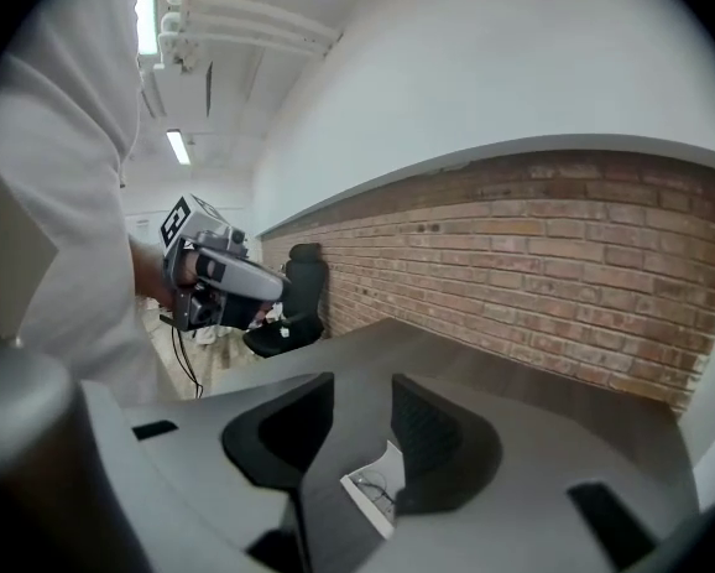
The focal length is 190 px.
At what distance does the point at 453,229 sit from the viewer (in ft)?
2.085

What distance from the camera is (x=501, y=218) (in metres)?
0.489

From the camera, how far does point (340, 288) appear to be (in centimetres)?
136.6

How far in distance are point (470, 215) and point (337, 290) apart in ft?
3.438

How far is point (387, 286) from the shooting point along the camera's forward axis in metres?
0.968

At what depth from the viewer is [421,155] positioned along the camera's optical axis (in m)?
0.542

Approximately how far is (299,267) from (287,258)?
994 mm

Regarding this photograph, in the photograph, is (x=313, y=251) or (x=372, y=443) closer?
(x=372, y=443)

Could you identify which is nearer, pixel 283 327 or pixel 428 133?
pixel 428 133

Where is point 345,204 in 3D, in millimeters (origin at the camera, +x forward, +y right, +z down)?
(1175, -79, -542)

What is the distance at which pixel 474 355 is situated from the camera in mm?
564

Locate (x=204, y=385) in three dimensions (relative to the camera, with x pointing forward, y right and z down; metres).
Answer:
(1.426, -1.505, 0.983)

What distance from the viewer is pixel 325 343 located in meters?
0.710

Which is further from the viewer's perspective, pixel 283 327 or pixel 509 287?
pixel 283 327

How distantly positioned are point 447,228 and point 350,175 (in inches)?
21.95

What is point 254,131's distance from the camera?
8.490ft

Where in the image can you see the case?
(376, 494)

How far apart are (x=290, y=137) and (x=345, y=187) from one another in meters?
1.371
